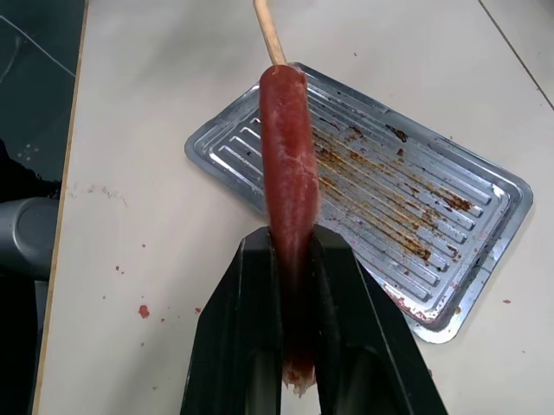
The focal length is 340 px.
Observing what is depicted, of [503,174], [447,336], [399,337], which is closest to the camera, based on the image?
[399,337]

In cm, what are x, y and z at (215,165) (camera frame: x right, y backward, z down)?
(-4.3, -25.7, -3.2)

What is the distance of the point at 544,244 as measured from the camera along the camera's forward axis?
22.3cm

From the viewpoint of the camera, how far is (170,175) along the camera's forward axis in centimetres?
26.2

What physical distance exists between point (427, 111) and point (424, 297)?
0.504 ft

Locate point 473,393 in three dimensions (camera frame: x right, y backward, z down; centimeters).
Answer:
(11.3, -18.9, 10.4)

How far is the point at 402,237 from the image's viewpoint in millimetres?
229

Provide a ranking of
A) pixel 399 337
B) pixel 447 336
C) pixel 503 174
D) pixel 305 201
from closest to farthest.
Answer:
pixel 399 337 → pixel 305 201 → pixel 447 336 → pixel 503 174

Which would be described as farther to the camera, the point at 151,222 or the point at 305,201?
the point at 151,222

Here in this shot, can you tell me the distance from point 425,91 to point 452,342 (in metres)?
0.200

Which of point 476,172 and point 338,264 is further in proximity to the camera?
point 476,172

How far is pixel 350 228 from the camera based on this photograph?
234 mm

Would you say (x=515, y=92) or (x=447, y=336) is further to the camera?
(x=515, y=92)

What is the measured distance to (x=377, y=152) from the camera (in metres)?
0.260

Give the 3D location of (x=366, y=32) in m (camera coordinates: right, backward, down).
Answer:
(0.091, -0.326, -0.169)

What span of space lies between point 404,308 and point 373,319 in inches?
6.55

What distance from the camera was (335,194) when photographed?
0.246 m

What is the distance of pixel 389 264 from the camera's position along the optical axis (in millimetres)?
222

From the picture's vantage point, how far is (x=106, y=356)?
20.8 centimetres

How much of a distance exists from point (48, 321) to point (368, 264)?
0.689 feet

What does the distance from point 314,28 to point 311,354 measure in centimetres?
32.8

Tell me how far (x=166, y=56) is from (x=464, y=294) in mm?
315

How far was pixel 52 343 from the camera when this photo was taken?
211 millimetres
